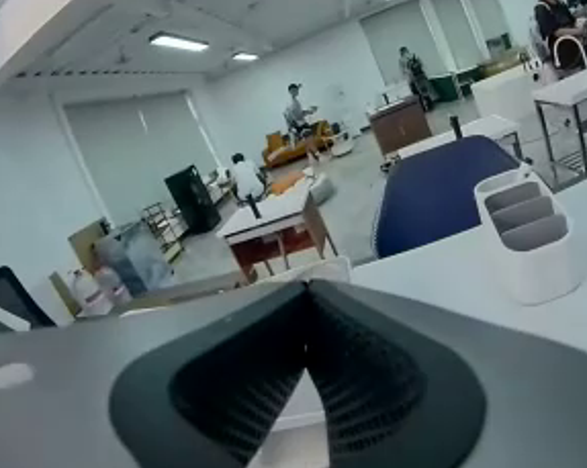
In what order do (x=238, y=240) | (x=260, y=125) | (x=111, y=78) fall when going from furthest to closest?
(x=260, y=125), (x=111, y=78), (x=238, y=240)

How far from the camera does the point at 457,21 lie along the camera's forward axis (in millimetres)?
3769

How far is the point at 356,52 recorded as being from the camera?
4.312 metres

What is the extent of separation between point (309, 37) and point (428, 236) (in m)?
4.820

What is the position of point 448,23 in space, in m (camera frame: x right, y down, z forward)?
(2.570, -3.256, 3.823)

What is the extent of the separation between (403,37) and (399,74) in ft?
2.044

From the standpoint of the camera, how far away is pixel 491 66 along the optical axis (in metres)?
3.939

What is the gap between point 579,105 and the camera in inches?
49.90

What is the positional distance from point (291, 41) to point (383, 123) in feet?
7.091

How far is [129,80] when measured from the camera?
13.538ft

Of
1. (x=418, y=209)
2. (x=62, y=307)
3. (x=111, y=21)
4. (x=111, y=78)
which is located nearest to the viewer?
(x=418, y=209)

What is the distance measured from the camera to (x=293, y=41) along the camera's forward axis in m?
4.368

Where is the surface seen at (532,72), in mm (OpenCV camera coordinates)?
(2955, -1759, 2783)

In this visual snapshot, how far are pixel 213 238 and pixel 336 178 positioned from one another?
191.4 centimetres

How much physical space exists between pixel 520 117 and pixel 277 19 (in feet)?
12.500

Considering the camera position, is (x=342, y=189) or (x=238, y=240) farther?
(x=342, y=189)

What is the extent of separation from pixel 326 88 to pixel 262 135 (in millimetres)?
1460

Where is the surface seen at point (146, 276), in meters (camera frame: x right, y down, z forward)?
(-1.551, 0.512, 3.269)

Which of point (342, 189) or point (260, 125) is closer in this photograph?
point (342, 189)

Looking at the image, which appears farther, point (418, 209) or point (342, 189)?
point (342, 189)

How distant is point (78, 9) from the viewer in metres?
1.559

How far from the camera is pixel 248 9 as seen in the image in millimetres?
3382

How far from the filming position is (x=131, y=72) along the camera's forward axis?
13.671 feet
